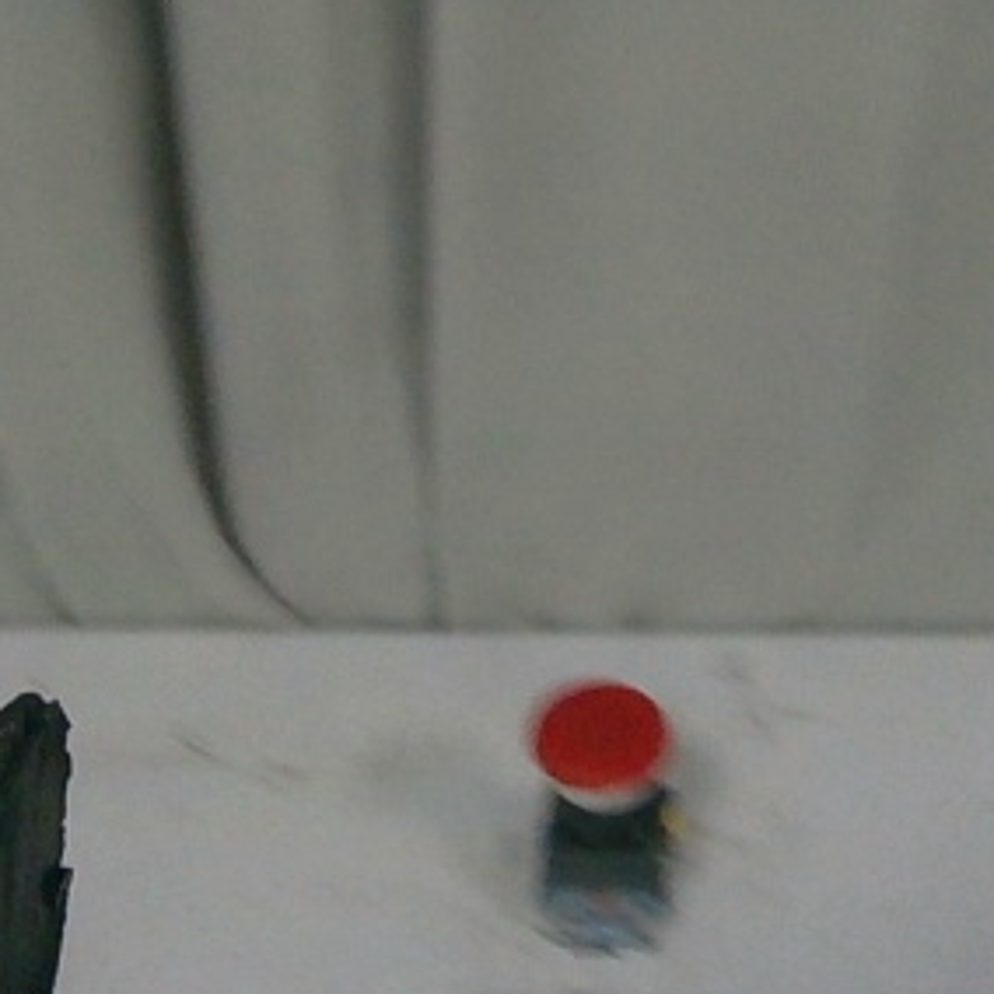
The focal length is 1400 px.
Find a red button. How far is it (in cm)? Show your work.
Position in the image: (600, 740)
Edges: (530, 740), (670, 740)
Size in the image = 670 − 530 = 140 px
Physical size ≈ 3.7 cm
Distance = focal length × physical size / size in the image = 1400 × 3.7 / 140 = 37.0 cm
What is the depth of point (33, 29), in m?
0.356
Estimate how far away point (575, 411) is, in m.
0.429
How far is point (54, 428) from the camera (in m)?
0.445
